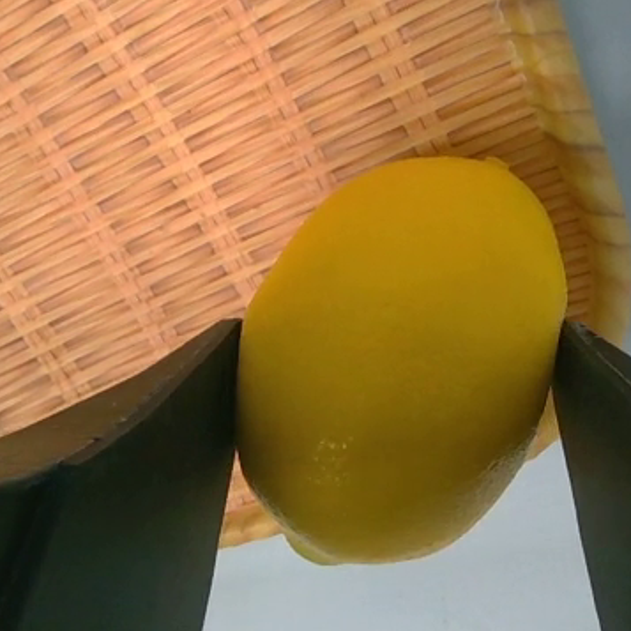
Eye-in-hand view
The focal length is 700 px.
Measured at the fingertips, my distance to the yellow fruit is 1.2 inches.
